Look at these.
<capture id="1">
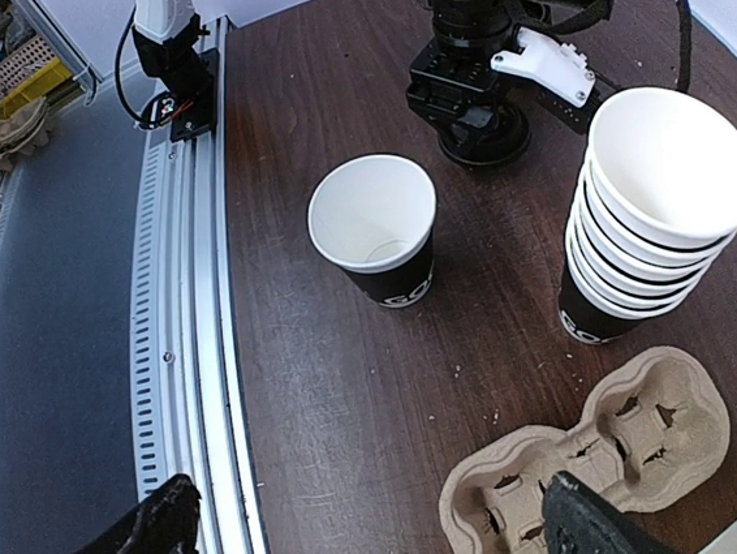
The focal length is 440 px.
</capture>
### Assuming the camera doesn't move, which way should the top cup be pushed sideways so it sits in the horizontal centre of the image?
left

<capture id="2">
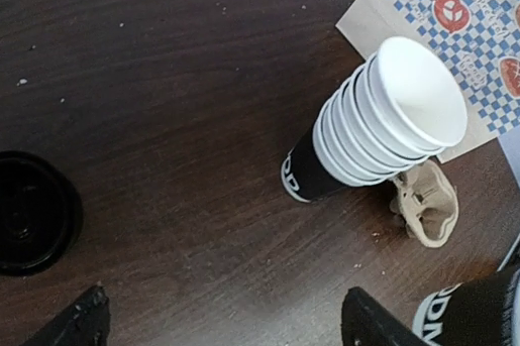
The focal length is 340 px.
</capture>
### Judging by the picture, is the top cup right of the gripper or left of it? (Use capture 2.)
right

